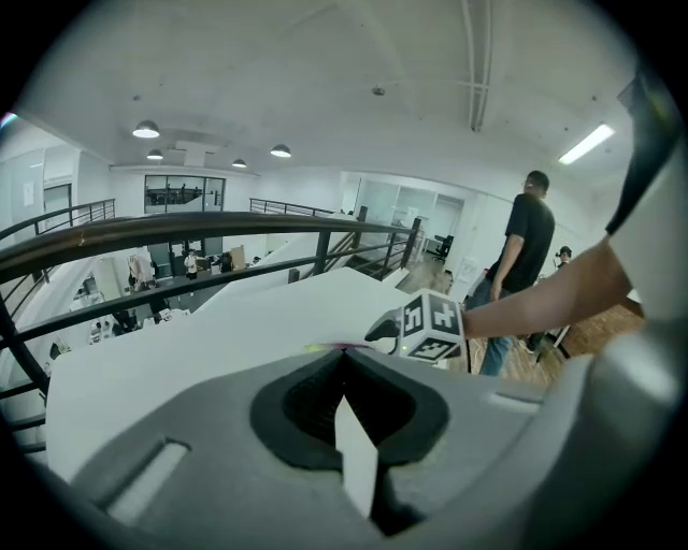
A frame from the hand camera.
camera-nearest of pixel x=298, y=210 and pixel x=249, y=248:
pixel x=298, y=210
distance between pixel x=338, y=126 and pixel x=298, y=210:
2.81 m
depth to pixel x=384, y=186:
4.75 m
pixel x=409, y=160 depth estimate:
2.97 m
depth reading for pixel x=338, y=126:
3.15 m
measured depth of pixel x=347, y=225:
0.98 m
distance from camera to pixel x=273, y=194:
5.31 m
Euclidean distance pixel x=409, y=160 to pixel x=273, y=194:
4.63 m
